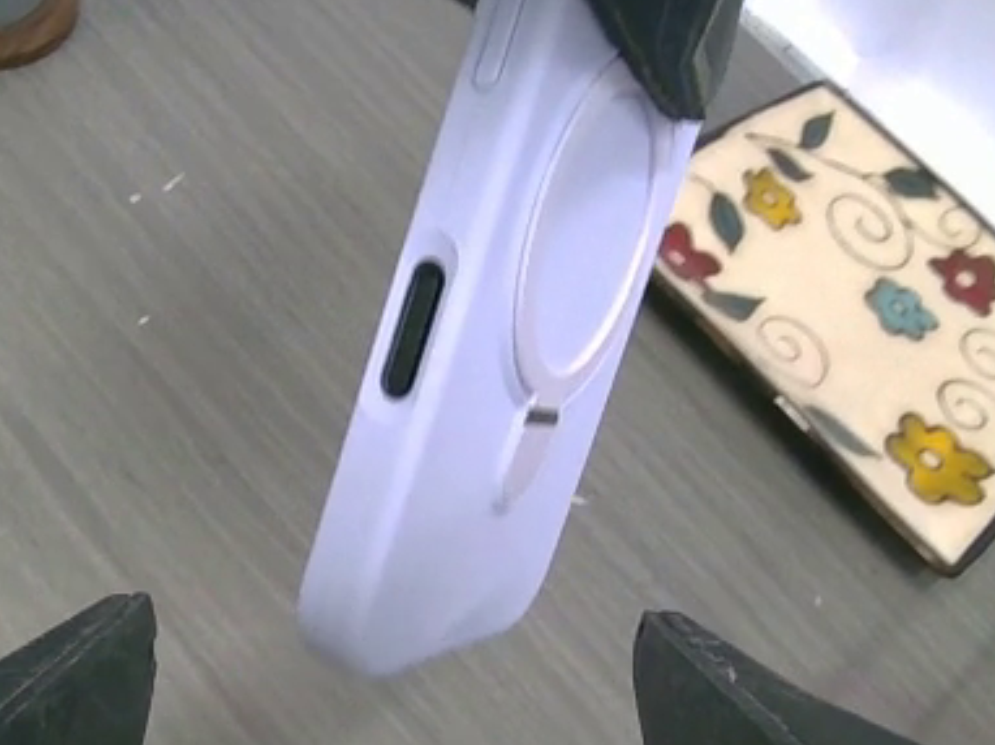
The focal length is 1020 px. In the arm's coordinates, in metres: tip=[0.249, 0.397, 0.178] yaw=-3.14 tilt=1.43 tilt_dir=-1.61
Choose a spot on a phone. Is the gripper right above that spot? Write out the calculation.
Phone: pixel (556, 165)
Where the gripper would land: (388, 637)
Gap right in the picture ≈ 0.007 m
Gap up in the picture ≈ 0.046 m
Picture right, in the arm's axes = (cos(yaw), sin(yaw)) = (cos(-3.14), sin(-3.14)) = (-1.000, -0.002)
Picture up, in the arm's axes = (-sin(yaw), cos(yaw)) = (0.002, -1.000)
Move = gap right × picture right + gap up × picture up = 0.007 × (-1.000, -0.002) + 0.046 × (0.002, -1.000) = (-0.007, -0.046) m
New position = tip + move = (0.249, 0.397) + (-0.007, -0.046) = (0.242, 0.351) m
Distance to move = √((-0.007)² + (-0.046)²) = 0.047 m
Lined up (within 0.02 m)? 0.047 ≥ 0.02, so no
